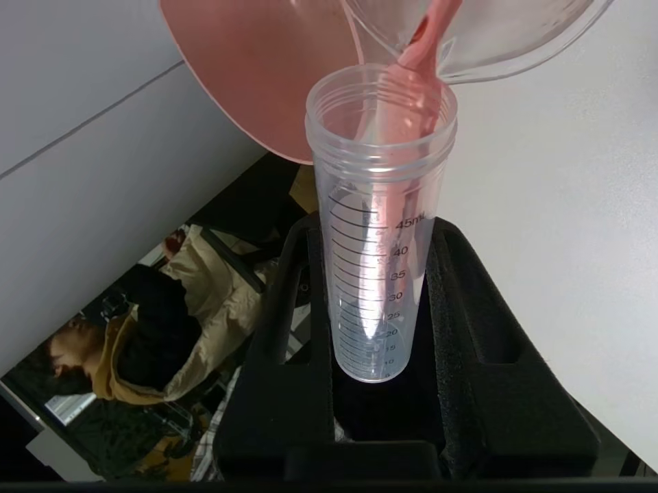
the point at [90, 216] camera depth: 47.9 cm
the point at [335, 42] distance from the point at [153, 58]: 19.9 cm
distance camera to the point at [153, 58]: 38.7 cm
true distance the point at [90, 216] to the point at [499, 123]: 42.3 cm
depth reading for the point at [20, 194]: 37.2 cm
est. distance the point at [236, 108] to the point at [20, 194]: 22.2 cm
